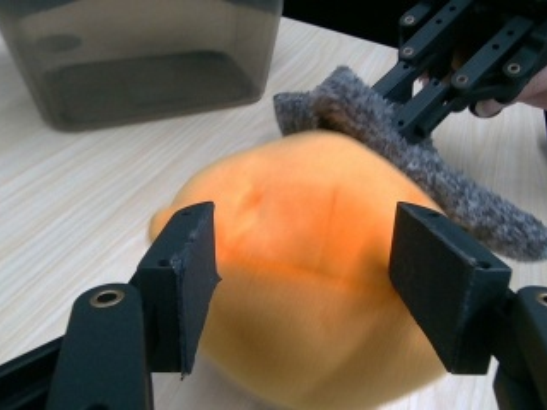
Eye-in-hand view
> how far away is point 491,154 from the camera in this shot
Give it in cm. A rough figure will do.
34 centimeters
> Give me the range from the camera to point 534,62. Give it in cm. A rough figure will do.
17 centimeters
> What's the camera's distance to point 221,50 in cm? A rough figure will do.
30 centimeters
